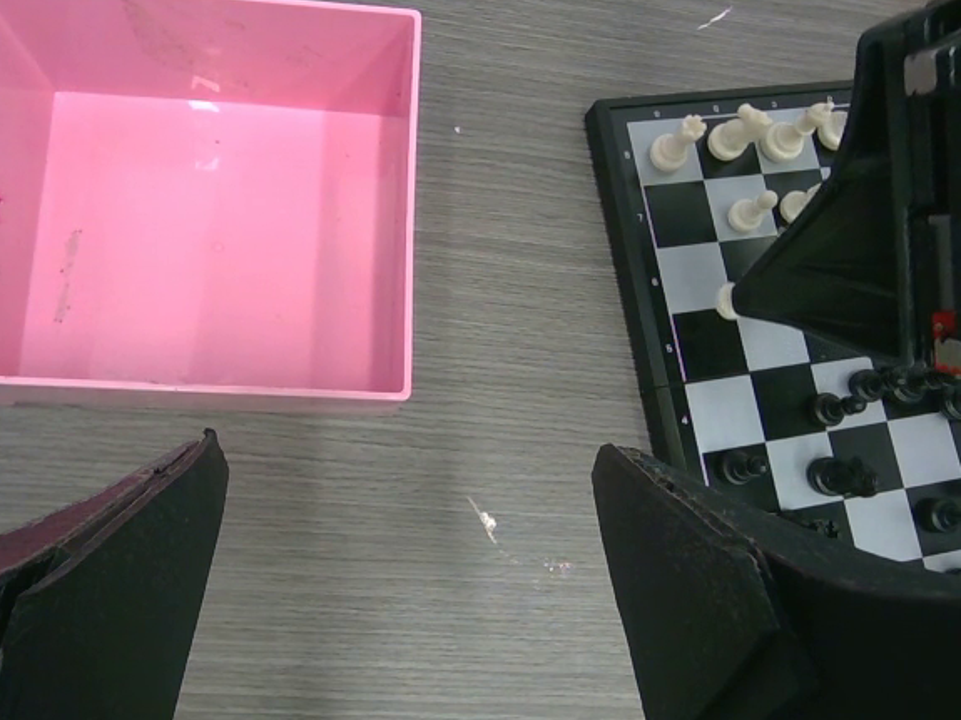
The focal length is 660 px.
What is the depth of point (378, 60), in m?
0.271
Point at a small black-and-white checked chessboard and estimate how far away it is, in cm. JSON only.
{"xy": [724, 383], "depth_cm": 29.6}
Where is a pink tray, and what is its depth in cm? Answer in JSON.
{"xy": [161, 216], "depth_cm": 29.4}
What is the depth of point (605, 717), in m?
0.283
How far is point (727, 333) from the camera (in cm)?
30.0
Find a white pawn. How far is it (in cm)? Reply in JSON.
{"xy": [669, 149], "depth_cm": 30.5}
